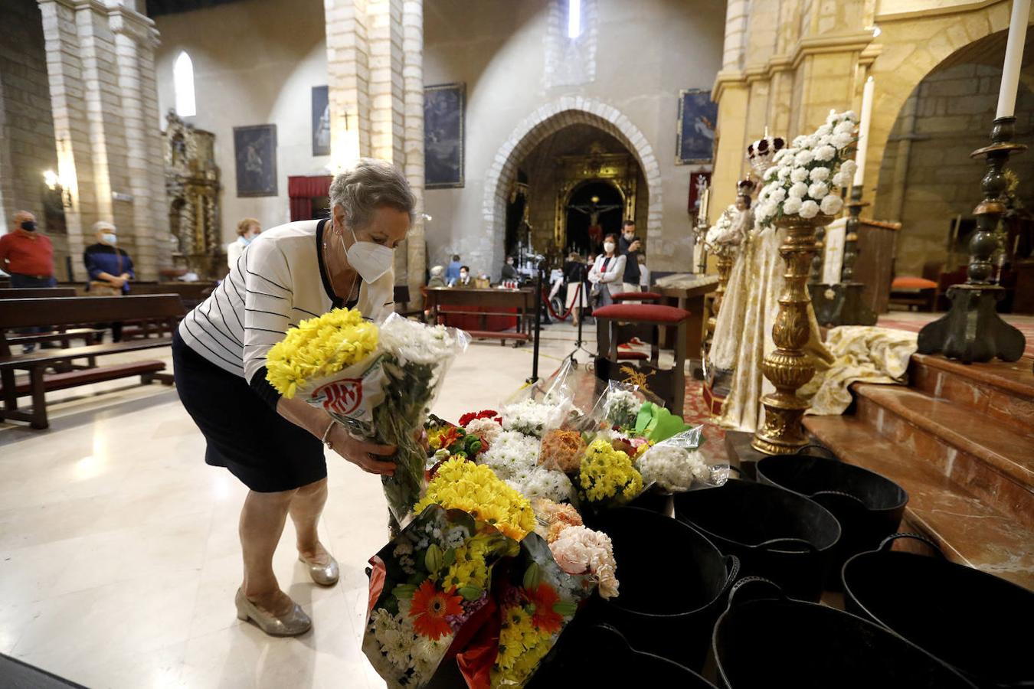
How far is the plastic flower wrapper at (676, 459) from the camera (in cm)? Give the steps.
Opposite edges: (635, 464), (701, 435)
True span ≈ 20.1 cm
Span in the image = sqrt((701 - 635)^2 + (464 - 435)^2) = 72 px
Focal length ≈ 470 px
Distance = focal length * true span / span in the image = 470 * 20.1 / 72 = 131.2 cm
